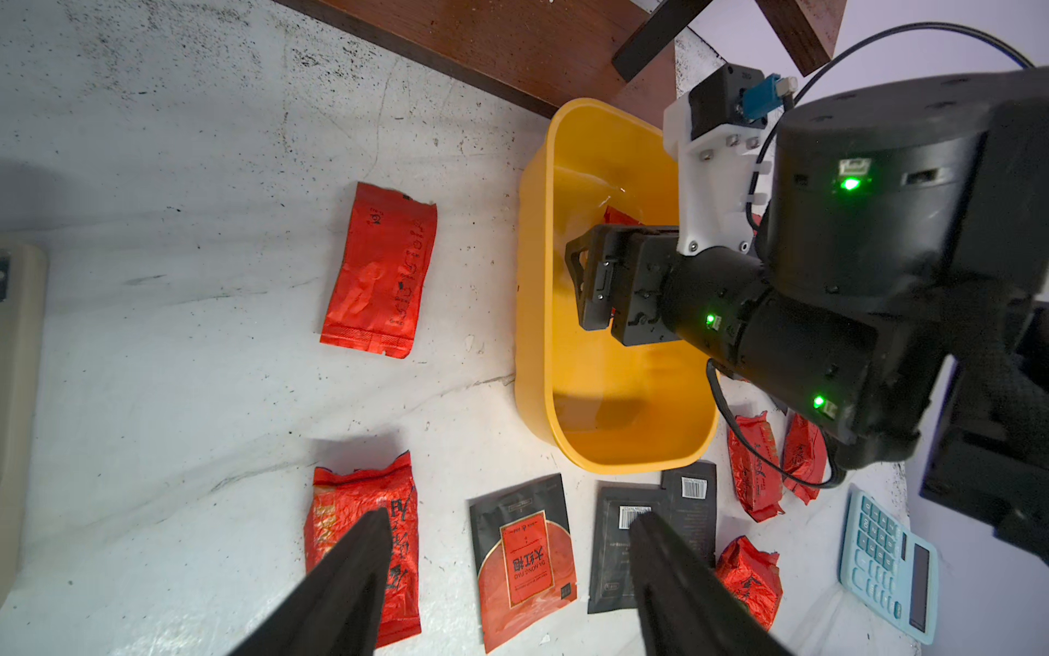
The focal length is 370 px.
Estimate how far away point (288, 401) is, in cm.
21.3
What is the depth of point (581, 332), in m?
0.312
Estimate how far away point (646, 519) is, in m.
0.088
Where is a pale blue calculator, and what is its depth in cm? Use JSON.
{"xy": [890, 563], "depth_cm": 47.8}
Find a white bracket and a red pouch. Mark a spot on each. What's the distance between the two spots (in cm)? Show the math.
White bracket: pixel (715, 160), depth ≈ 20.8 cm
Red pouch: pixel (373, 308), depth ≈ 23.2 cm
Difference across the image ≈ 21.7 cm
Depth difference = 23.2 - 20.8 = 2.4 cm
Straight-line distance = √(difference across the image² + depth difference²) = √(21.7² + 2.4²) = 21.8 cm
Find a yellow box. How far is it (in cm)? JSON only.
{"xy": [620, 404], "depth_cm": 32.4}
